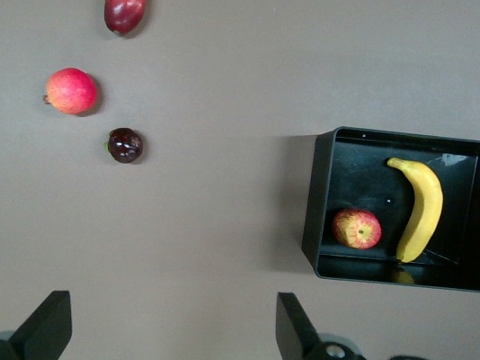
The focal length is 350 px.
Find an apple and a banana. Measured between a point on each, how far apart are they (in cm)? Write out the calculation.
Apple: at (357, 229), depth ≈ 58.2 cm
Banana: at (424, 207), depth ≈ 60.8 cm
Difference in the image plane ≈ 13.6 cm
Depth difference = 60.8 - 58.2 = 2.6 cm
Straight-line distance = sqrt(difference in the image plane^2 + depth difference^2) = sqrt(13.6^2 + 2.6^2) = 13.8 cm
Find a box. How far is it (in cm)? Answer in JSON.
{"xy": [313, 202], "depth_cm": 61.1}
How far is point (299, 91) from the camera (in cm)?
62.3
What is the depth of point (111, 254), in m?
0.655
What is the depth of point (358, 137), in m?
0.614
